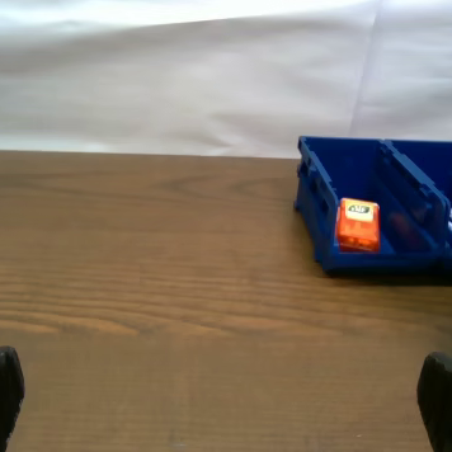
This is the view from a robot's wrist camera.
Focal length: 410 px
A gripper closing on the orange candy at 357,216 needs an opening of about 0.039 m.
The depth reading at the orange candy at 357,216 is 0.393 m.
